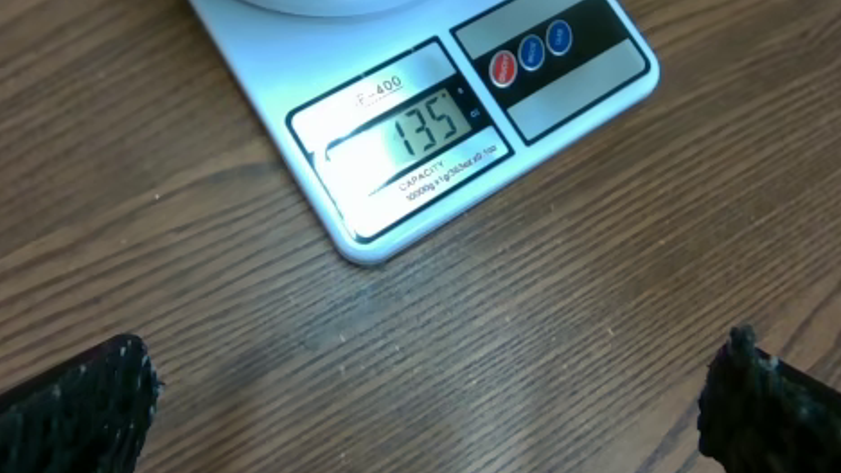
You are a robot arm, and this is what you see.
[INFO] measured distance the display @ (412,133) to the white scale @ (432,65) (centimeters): 2.9
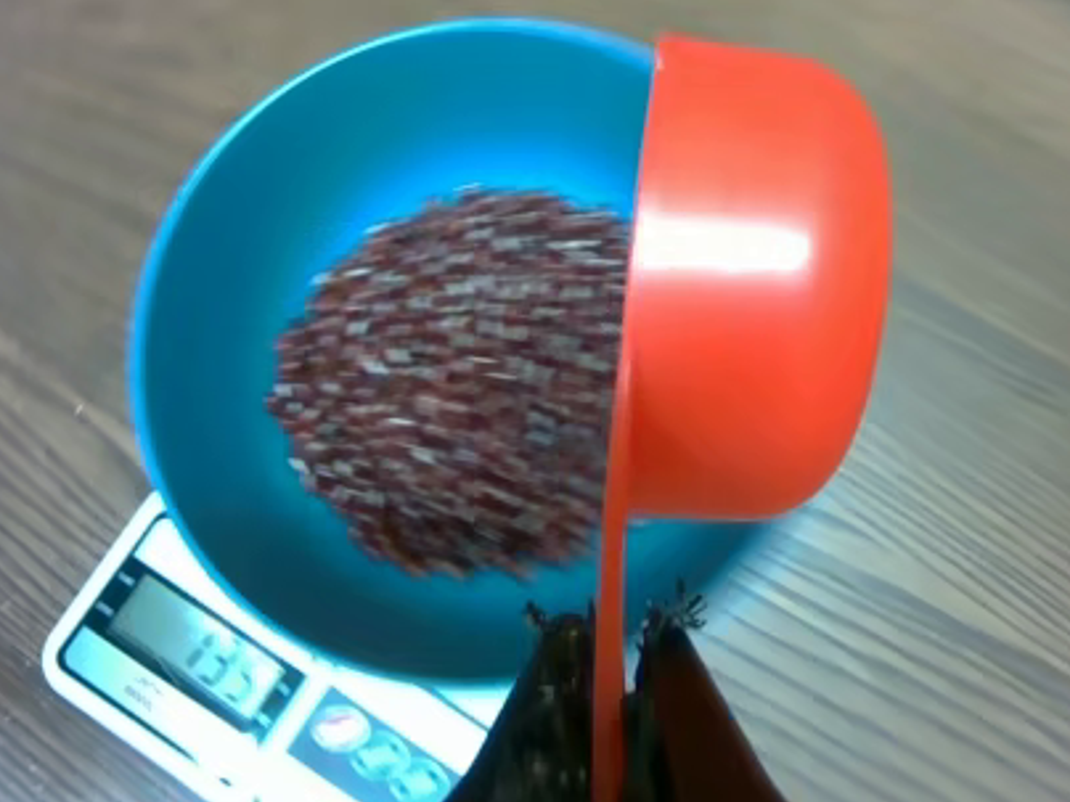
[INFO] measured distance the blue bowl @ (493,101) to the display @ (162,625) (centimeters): 18.7
